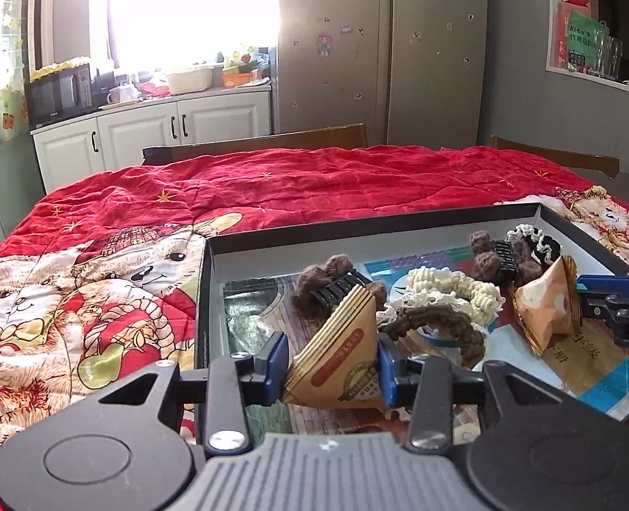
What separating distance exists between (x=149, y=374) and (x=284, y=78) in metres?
1.31

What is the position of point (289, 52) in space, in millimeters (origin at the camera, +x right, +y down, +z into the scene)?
(-102, -762, 1138)

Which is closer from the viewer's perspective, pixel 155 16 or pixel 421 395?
pixel 421 395

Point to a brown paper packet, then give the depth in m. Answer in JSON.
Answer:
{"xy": [338, 357], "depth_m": 0.129}

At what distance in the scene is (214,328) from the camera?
0.637ft

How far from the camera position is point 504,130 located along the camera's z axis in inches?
51.34

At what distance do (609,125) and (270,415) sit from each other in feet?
4.13

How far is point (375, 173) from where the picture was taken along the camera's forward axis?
1.490 feet

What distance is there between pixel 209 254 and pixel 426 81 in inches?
53.98

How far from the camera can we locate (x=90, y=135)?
1.44 metres

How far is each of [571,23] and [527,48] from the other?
0.28 metres

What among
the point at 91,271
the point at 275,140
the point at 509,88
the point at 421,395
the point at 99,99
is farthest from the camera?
the point at 99,99

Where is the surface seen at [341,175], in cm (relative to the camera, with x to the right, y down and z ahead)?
(3.4, -10.1, 42.8)

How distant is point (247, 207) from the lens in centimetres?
37.4

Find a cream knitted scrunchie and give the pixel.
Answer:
(454, 289)

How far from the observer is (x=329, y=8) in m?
1.06

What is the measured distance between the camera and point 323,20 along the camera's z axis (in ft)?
3.56

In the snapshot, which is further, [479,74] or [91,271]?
[479,74]

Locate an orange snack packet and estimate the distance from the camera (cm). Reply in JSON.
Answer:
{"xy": [547, 305], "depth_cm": 17.2}

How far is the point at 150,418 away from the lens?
6.5cm

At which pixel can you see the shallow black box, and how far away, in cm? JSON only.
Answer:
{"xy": [370, 227], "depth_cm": 26.4}
